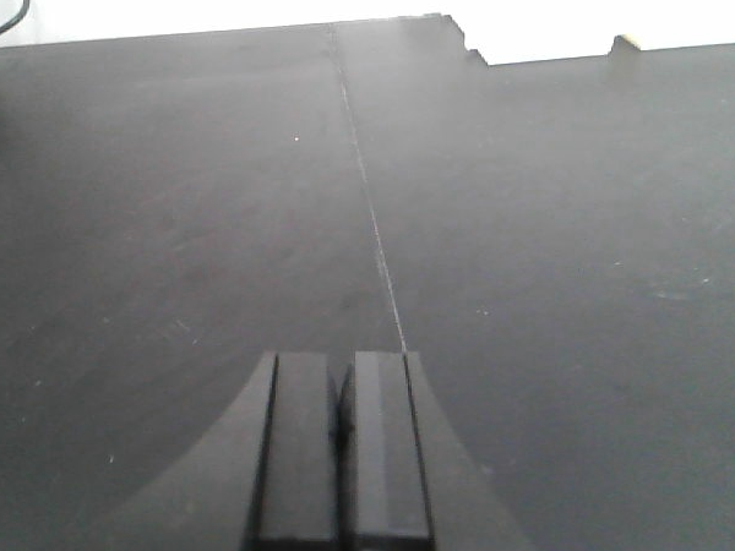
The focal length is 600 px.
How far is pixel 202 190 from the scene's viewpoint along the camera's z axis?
0.446 metres

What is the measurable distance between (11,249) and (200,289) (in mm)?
142

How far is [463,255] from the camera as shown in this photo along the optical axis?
0.369 m

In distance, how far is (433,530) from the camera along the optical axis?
0.072 m

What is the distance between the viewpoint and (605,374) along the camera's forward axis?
11.62 inches

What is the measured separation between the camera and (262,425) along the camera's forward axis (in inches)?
3.54

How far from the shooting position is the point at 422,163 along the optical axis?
0.462 metres

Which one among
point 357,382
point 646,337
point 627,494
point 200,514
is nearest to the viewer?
point 200,514

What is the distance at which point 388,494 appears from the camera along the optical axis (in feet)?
0.256

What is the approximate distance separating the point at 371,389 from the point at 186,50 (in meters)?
0.694

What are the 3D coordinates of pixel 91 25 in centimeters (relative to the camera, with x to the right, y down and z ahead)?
(-34.2, -31.1, 72.7)

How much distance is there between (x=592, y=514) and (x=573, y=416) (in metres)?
0.045

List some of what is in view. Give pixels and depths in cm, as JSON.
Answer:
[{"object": "bare bench", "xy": [189, 218], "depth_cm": 41.5}]

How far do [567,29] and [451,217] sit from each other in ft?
1.044

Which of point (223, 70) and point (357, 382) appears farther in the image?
point (223, 70)

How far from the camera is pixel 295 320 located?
1.077 ft

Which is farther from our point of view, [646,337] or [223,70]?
[223,70]

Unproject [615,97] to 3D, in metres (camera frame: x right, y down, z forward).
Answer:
(0.218, -0.157, 0.536)
